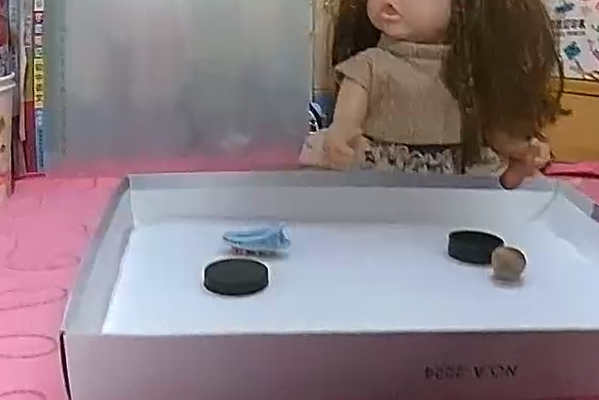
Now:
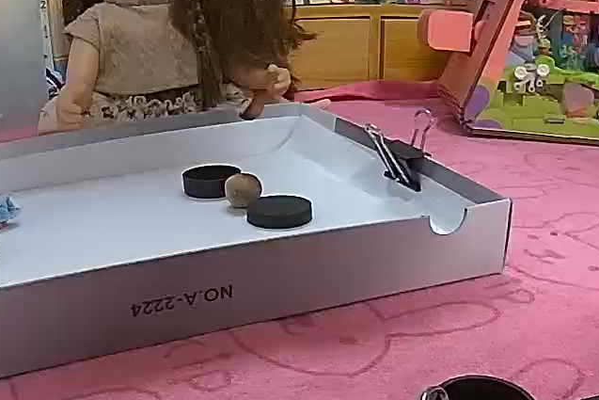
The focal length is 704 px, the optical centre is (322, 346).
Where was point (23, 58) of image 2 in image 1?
[285, 84]
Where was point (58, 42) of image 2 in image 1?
[322, 75]
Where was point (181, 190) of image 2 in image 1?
[445, 250]
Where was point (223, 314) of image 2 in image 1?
[503, 390]
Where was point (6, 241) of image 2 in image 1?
[277, 271]
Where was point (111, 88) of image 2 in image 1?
[376, 133]
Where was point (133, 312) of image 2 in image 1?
[425, 374]
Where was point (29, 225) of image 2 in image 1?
[298, 258]
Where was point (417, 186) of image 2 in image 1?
out of view
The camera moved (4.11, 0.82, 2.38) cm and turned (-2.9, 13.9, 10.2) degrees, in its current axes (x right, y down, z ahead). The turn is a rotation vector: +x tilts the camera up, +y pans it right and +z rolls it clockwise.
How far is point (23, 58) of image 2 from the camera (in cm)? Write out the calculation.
Match in image 1: (285, 84)
Lens distortion: too large to triangulate
Depth by eye ≈ 50.4 cm
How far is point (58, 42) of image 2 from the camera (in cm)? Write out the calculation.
Match in image 1: (322, 75)
Lens distortion: too large to triangulate
Depth by eye ≈ 51.3 cm
